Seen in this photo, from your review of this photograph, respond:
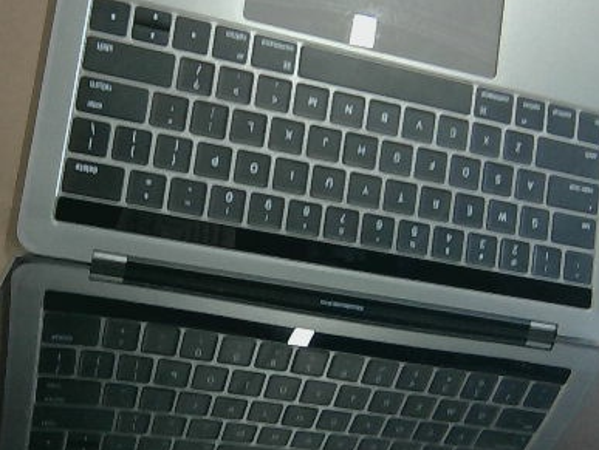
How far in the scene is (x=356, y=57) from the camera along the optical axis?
361mm

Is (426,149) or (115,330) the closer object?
(115,330)

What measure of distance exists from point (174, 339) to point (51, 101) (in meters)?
0.133

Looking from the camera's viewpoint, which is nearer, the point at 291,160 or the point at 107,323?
the point at 107,323

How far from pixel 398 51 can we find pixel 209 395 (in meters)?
0.225

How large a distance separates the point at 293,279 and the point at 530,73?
0.556 ft

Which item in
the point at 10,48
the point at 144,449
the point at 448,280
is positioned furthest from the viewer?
the point at 448,280

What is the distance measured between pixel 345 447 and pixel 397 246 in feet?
0.588

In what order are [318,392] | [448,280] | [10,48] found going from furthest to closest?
[448,280]
[10,48]
[318,392]

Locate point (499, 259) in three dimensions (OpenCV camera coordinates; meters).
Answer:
(0.101, 0.017, 0.377)

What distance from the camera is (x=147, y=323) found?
0.258 metres

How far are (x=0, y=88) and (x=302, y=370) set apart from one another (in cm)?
18.7

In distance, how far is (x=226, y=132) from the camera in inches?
13.26

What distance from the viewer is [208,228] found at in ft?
1.083

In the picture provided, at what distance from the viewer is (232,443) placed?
0.582 feet

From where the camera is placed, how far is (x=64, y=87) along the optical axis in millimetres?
314

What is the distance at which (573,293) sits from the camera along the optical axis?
389 mm

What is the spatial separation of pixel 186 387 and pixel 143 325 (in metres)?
0.055

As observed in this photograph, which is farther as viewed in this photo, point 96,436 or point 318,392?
point 318,392

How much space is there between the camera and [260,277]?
0.337 metres

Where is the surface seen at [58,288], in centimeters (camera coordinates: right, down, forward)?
(-9.5, 2.5, 27.6)

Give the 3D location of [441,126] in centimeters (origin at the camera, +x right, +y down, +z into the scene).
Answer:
(7.1, -5.0, 37.2)

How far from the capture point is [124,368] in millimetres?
210
